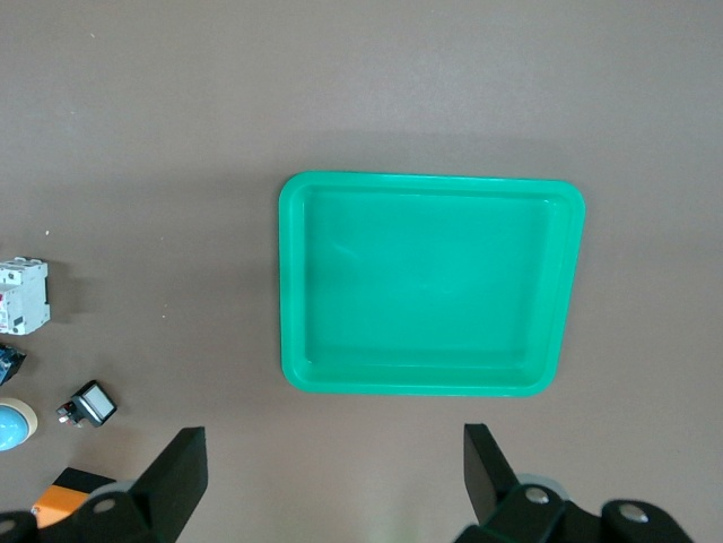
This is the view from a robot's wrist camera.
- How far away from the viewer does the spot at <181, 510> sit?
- The camera is 128 mm from the spot at <181, 510>.
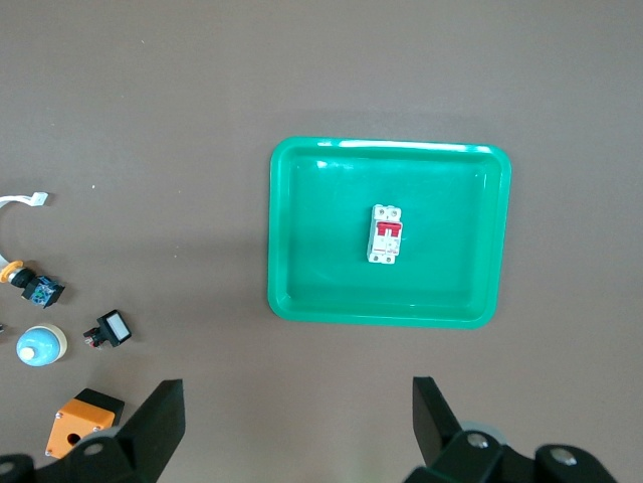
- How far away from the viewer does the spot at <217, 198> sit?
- The camera is 576 mm from the spot at <217, 198>.
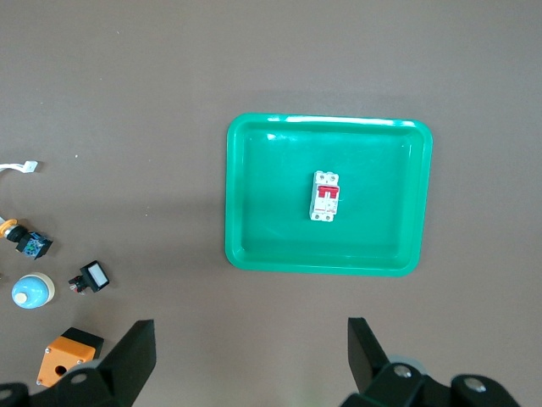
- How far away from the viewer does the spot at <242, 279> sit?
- The camera is 600 mm from the spot at <242, 279>.
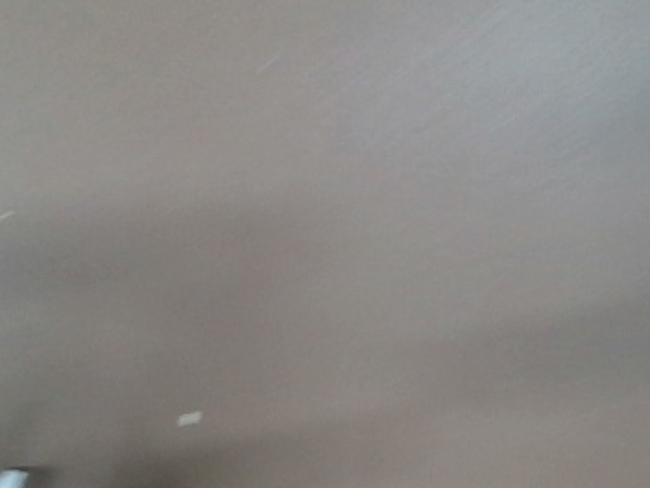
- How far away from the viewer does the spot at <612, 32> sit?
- The camera is 271 mm from the spot at <612, 32>.
